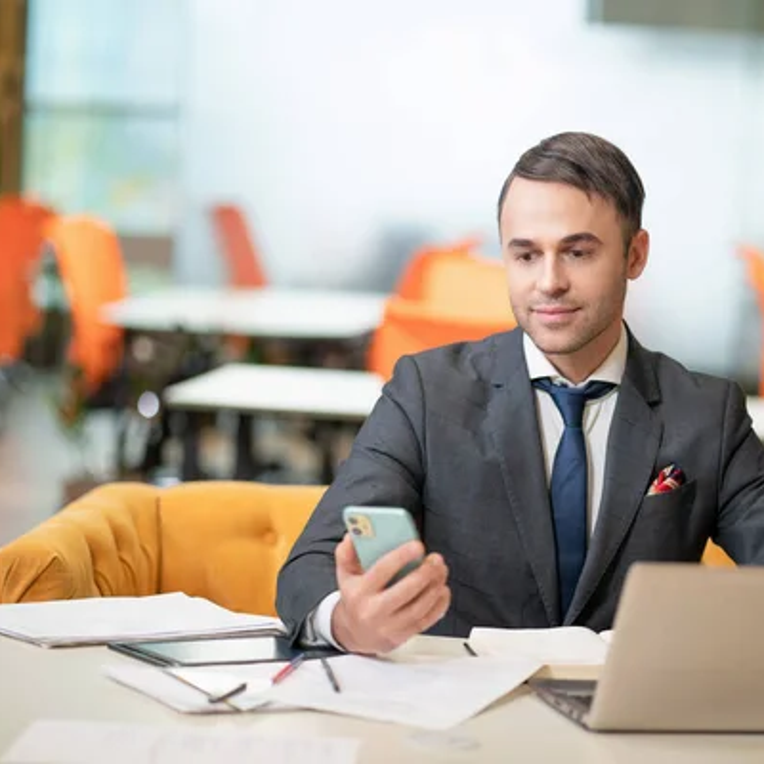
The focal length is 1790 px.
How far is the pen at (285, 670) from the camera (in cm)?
209.7
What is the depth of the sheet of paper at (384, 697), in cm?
203.3
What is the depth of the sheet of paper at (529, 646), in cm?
227.5
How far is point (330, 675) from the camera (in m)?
2.062
